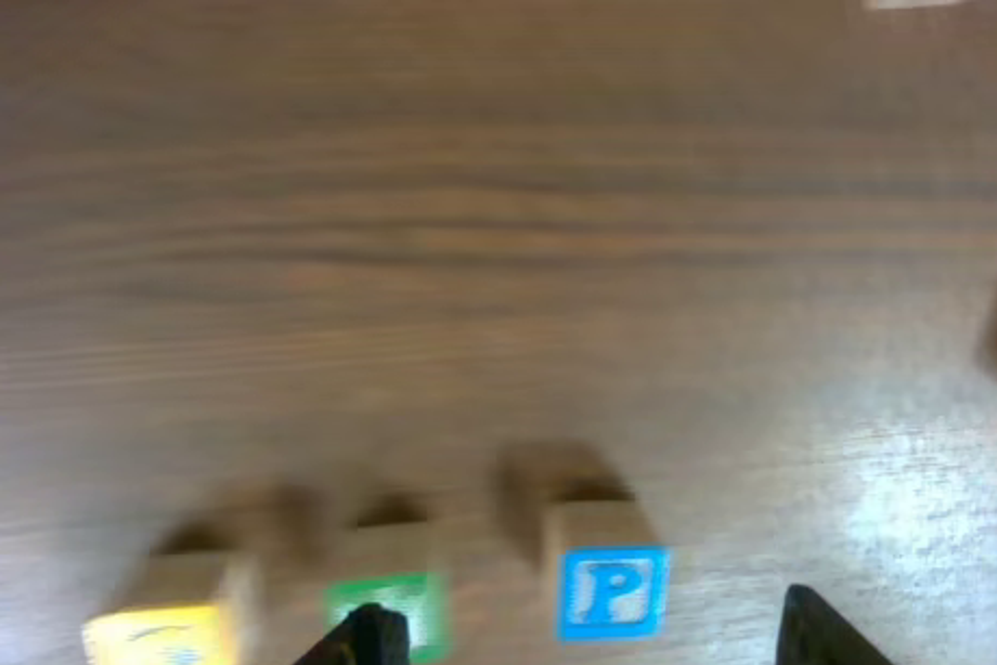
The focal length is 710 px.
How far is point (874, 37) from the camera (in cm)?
19.8
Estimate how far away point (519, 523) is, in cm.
22.7
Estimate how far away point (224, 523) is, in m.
0.212
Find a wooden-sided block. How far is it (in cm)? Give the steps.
Pixel: (605, 553)
Opposite edges: (606, 501), (606, 640)
Apparent span = 640 - 501 = 139 px
True span: about 4.2 cm
Depth = focal length * true span / apparent span = 710 * 4.2 / 139 = 21.5 cm
